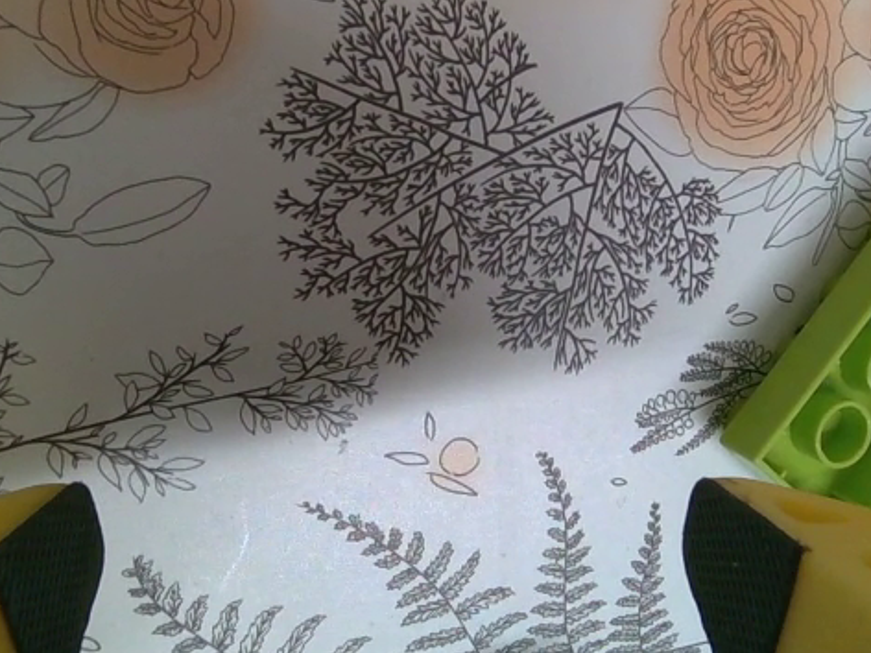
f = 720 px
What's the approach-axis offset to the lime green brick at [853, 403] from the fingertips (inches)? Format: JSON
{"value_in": 1.5}

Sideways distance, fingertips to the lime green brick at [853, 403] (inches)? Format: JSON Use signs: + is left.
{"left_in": -3.4}

